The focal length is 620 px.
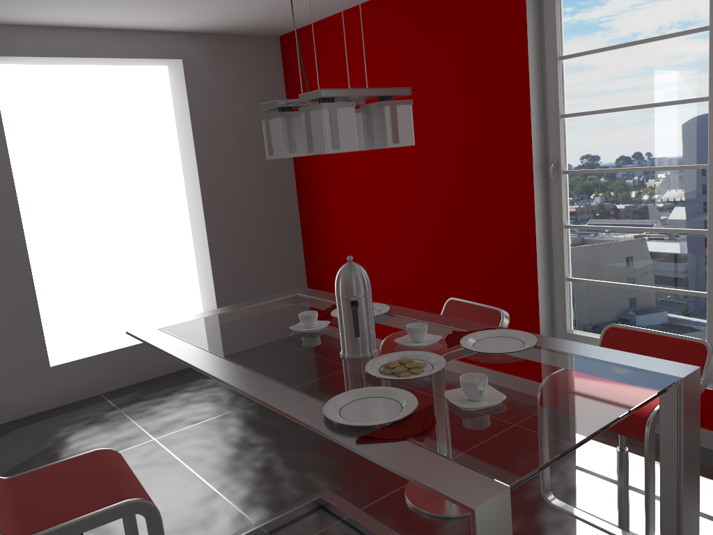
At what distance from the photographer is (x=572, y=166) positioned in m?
3.45

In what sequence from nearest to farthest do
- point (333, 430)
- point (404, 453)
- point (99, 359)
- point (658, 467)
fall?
1. point (404, 453)
2. point (333, 430)
3. point (658, 467)
4. point (99, 359)

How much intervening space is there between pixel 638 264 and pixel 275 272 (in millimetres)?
3080

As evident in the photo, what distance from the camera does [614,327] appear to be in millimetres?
2300

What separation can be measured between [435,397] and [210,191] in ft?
12.8

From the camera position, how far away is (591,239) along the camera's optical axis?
136 inches

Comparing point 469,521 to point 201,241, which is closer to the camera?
point 469,521

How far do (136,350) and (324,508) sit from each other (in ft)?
8.17

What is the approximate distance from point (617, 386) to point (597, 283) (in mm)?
2215

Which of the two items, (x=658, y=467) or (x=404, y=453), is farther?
(x=658, y=467)

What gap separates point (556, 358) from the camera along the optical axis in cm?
160

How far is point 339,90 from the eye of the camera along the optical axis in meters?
1.54

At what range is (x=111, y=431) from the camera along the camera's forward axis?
12.8ft

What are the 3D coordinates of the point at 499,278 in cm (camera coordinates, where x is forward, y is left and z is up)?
(385, -89, -7)

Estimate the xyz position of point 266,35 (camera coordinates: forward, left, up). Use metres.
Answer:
(5.14, 0.75, 1.93)

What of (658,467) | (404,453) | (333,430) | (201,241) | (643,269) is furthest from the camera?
(201,241)

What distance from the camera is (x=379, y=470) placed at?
3.10m

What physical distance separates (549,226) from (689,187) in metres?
0.83

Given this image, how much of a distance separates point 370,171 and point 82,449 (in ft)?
8.80

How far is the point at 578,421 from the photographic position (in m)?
1.24

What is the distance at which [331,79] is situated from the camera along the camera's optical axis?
15.7 ft

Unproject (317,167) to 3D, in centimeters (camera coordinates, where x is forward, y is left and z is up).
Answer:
(516, 33, 84)

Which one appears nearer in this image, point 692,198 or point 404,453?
point 404,453
